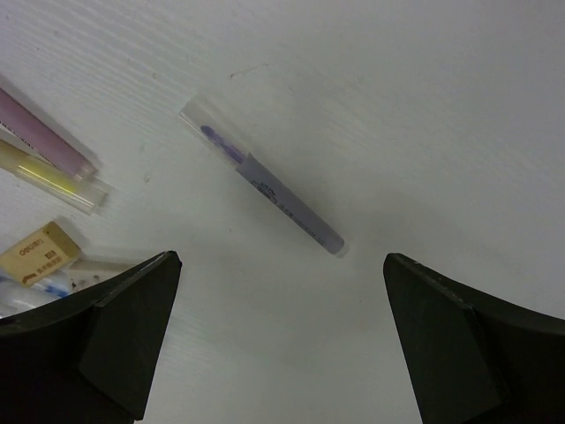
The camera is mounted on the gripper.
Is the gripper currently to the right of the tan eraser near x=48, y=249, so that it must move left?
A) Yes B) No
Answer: A) Yes
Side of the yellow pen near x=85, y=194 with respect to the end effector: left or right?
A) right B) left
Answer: B) left
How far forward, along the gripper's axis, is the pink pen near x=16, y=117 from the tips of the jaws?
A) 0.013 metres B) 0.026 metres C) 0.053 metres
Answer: C) 0.053 metres
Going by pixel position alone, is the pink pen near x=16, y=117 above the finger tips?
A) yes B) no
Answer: A) yes
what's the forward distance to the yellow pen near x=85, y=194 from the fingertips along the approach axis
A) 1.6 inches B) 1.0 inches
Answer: A) 1.6 inches
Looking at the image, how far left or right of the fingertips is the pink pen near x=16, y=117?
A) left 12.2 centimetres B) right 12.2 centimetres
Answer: A) left 12.2 centimetres
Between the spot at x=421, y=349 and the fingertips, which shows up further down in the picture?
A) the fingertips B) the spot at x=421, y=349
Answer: B) the spot at x=421, y=349
